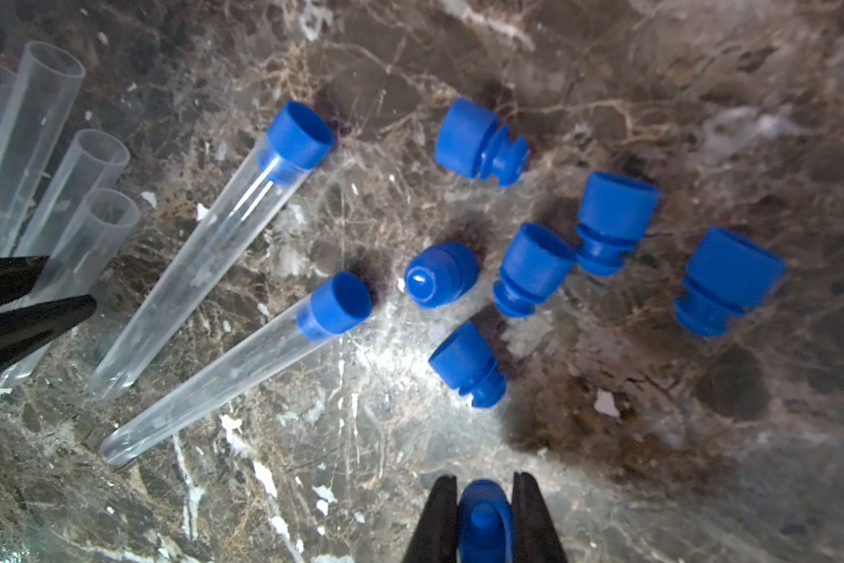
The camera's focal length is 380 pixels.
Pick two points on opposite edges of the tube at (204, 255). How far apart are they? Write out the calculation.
Physical size ≈ 1.9 cm
Endpoints: (186, 241), (225, 272)
Size in pixels = √((225 − 186)² + (272 − 241)²) = 50 px
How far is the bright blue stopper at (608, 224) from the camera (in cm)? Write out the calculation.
Physical size ≈ 1.4 cm
Endpoints: (578, 215), (643, 235)
Size in pixels = √((643 − 578)² + (235 − 215)²) = 68 px
Depth = focal length × physical size / size in pixels = 380 × 1.4 / 68 = 7.8 cm
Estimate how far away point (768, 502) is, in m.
0.095
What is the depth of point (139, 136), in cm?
14.4
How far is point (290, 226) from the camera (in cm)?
12.9
